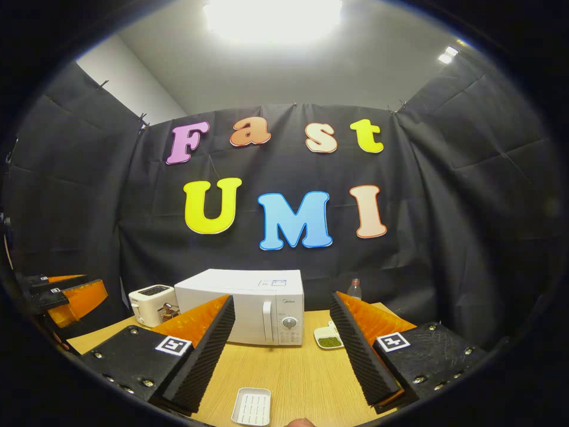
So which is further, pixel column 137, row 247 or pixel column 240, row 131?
pixel column 240, row 131
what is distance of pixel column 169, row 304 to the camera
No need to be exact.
about 545 millimetres
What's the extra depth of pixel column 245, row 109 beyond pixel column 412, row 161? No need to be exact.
about 175 millimetres
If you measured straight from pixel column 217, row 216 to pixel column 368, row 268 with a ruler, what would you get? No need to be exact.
about 815 millimetres
